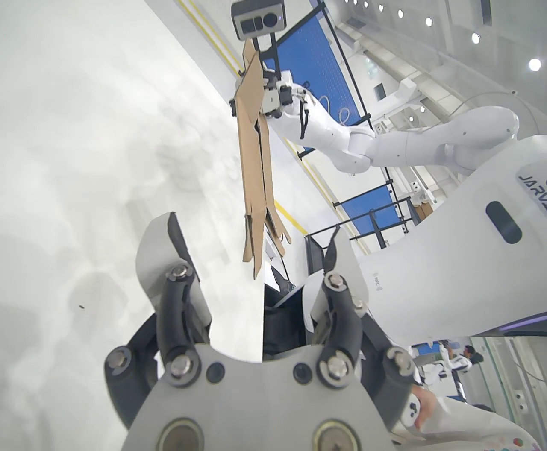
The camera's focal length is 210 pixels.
Work out how far the spot at pixel 106,159 is from the camera's viewpoint. -> 25 centimetres
Work out how far the spot at pixel 216,316 is from the camera's viewpoint. -> 30 centimetres
Work out how far the spot at pixel 81,250 is from the camera's viewpoint. -> 19 centimetres
Work out how far the spot at pixel 196,28 is from the camera's viewpoint. -> 213 centimetres
Work out how far the spot at pixel 150,250 is from the camera's viewpoint. -> 9 centimetres
Work out how far the spot at pixel 123,95 is from the camera's viewpoint. -> 30 centimetres
What is the depth value of the spot at pixel 150,246? -> 10 centimetres
The spot at pixel 196,28 to the spot at pixel 81,250, how far? -> 302 centimetres
